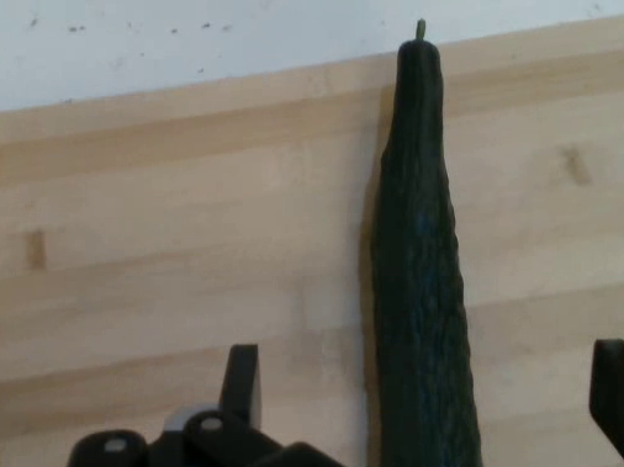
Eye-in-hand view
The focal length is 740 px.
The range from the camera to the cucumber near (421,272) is 29 cm.
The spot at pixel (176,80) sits 41 cm from the camera.
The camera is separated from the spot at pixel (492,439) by 30 cm.
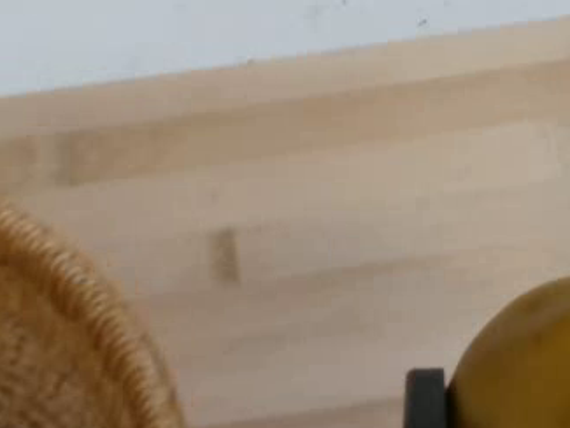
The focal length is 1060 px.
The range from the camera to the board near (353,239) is 37 cm.
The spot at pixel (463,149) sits 38 cm from the camera.
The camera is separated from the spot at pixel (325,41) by 44 cm.
